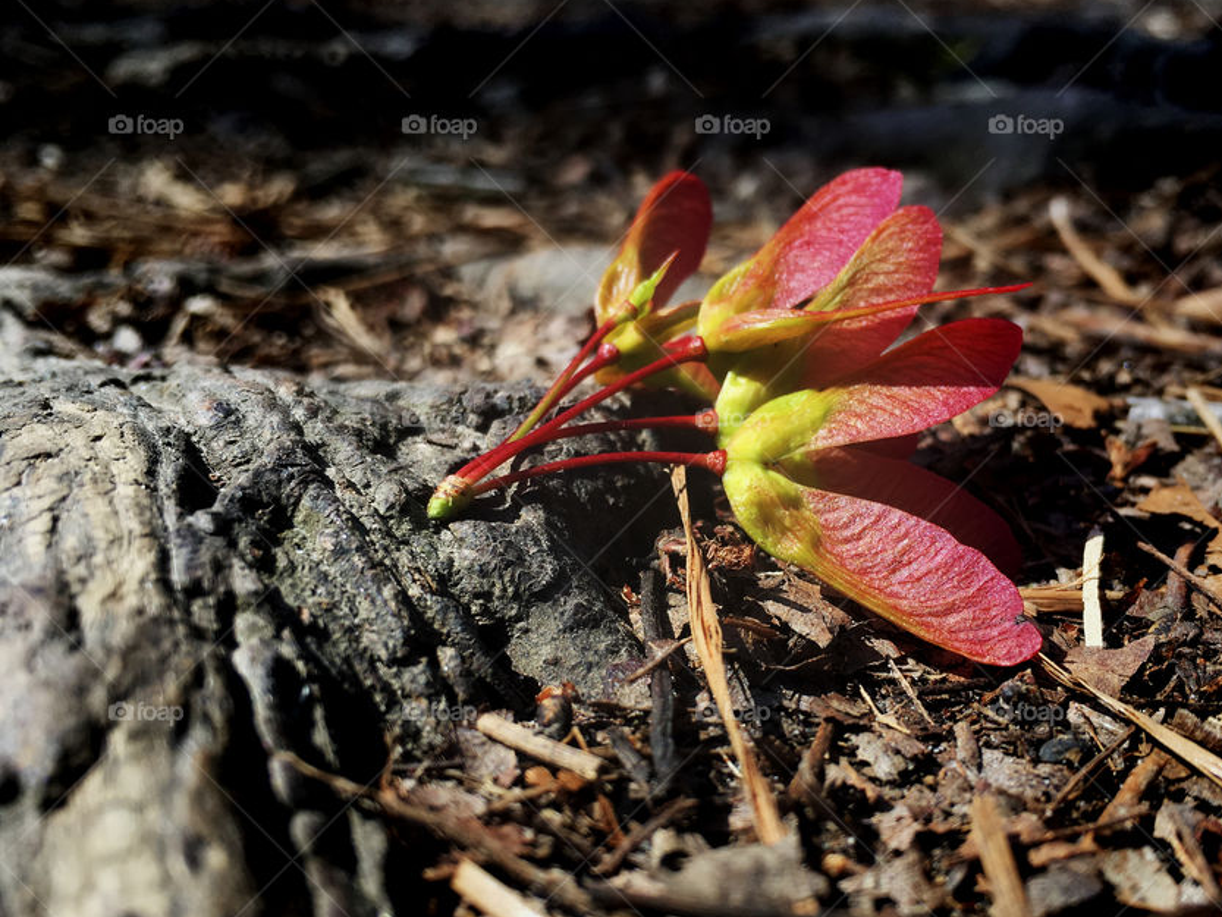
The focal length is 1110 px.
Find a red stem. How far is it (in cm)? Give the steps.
Position in the image: (612, 459)
Opposite edges: (474, 489), (723, 454)
Span in the image = √((723 − 474)² + (489 − 454)²) = 251 px
Real span ≈ 2.0 cm
Depth = focal length × real span / span in the image = 1110 × 2.0 / 251 = 8.8 cm
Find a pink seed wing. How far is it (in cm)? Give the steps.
Position in the image: (919, 578)
Opposite edges: (801, 490), (1036, 649)
Span in the image = √((1036 − 801)² + (649 − 490)²) = 284 px
Real span ≈ 2.0 cm
Depth = focal length × real span / span in the image = 1110 × 2.0 / 284 = 7.8 cm
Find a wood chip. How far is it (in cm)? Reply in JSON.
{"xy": [540, 746], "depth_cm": 7.5}
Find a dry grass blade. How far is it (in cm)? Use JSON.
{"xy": [745, 757], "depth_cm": 7.4}
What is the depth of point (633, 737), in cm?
7.7
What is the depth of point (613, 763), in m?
0.075
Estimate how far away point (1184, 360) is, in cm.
12.6
